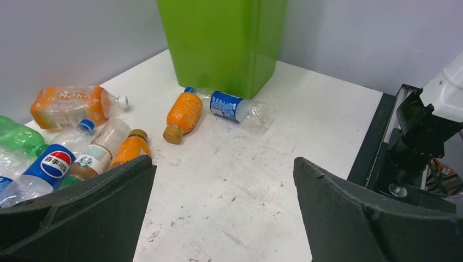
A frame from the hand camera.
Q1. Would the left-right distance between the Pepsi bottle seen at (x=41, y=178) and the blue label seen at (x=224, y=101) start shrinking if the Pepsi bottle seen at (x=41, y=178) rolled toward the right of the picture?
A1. yes

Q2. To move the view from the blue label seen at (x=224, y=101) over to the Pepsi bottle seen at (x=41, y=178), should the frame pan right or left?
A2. left

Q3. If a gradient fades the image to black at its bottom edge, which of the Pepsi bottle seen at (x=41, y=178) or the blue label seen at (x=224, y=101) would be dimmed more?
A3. the Pepsi bottle

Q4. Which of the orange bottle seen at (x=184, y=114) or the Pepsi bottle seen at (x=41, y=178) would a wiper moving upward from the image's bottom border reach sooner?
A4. the Pepsi bottle

